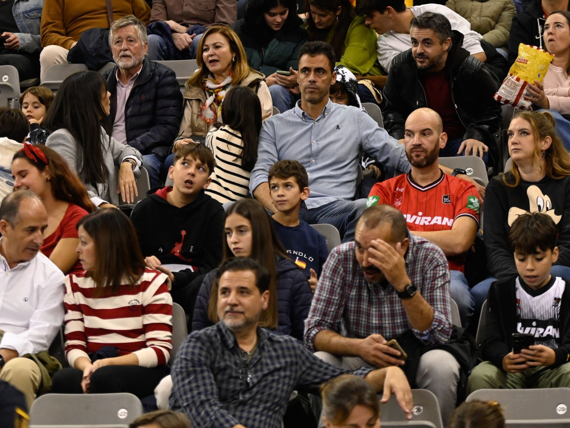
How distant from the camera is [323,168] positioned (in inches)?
405

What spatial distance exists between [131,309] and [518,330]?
1562 millimetres

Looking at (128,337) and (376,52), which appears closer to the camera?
(128,337)

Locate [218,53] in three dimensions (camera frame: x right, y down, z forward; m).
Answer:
(-0.39, -0.96, 11.05)

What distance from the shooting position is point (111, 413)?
6.78 meters

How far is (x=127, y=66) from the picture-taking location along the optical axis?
37.3 ft

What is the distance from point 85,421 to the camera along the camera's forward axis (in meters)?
6.81

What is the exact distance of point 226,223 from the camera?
7.82m

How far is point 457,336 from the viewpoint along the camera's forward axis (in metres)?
7.15

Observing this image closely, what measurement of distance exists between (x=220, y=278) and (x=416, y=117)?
8.82 ft

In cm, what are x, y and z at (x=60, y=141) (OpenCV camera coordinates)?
(-117, -38, 963)

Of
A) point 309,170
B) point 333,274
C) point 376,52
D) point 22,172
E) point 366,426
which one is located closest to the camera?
point 366,426

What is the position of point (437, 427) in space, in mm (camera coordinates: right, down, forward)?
(537, 754, 6563)

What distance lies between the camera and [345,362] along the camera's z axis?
279 inches

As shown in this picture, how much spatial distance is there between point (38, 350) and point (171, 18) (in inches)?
255

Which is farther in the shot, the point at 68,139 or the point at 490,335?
the point at 68,139

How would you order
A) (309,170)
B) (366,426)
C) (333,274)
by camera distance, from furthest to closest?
(309,170), (333,274), (366,426)

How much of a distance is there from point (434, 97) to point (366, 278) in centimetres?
415

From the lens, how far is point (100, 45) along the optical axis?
12443 millimetres

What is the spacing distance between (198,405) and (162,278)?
1393 mm

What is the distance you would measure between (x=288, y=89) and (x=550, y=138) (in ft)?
10.4

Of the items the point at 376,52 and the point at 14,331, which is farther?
the point at 376,52

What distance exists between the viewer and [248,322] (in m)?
6.58
